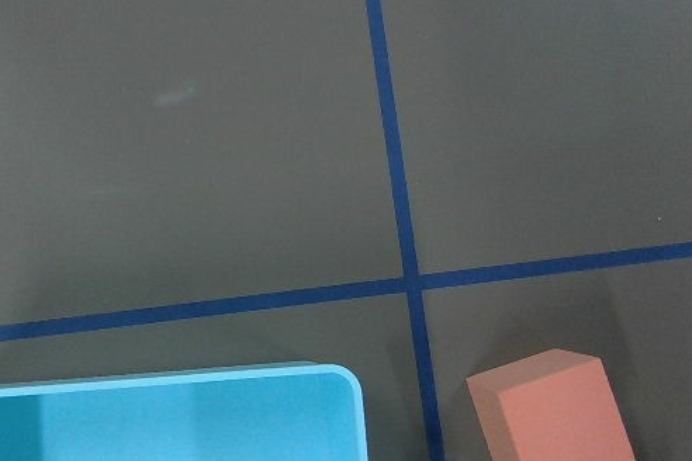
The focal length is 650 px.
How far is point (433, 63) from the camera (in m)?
0.441
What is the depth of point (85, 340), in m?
0.421
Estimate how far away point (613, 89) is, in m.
0.441
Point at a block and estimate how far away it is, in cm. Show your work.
Pixel: (546, 406)
Edges: (487, 443), (613, 399)
Apparent span = sqrt((613 - 487)^2 + (443 - 399)^2) = 133 px
Physical span: about 8.0 cm
Depth = focal length * physical span / apparent span = 650 * 8.0 / 133 = 39.1 cm
